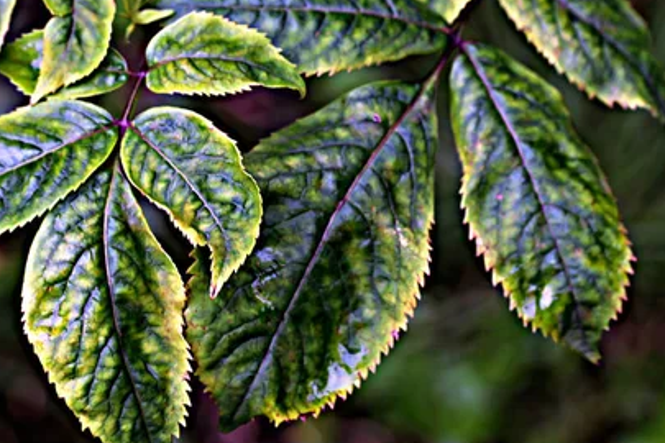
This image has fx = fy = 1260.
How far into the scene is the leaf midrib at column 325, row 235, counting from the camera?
0.274m

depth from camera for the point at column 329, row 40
0.289m

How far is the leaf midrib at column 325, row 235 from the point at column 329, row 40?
0.046m

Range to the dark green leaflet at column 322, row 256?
0.272m

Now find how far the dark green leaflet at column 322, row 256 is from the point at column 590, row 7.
0.098m

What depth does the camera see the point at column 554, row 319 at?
0.283m

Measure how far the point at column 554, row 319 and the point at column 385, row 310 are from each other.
0.041m

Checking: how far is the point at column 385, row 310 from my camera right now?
0.272m

